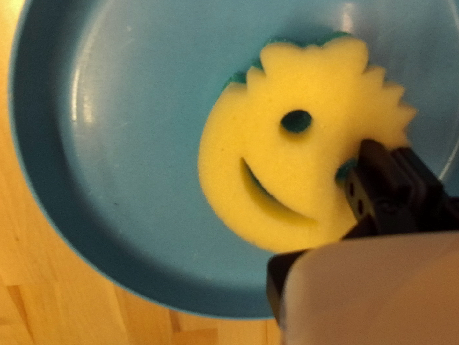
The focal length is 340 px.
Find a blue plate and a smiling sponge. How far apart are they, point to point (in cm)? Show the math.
Blue plate: at (124, 66), depth ≈ 16.6 cm
Smiling sponge: at (315, 102), depth ≈ 14.3 cm
Difference across the image ≈ 9.2 cm
Depth difference = 16.6 - 14.3 = 2.3 cm
Distance = sqrt(difference across the image^2 + depth difference^2) = sqrt(9.2^2 + 2.3^2) = 9.5 cm
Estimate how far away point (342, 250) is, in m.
0.076
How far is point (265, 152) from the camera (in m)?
0.152
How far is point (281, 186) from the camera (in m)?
0.158
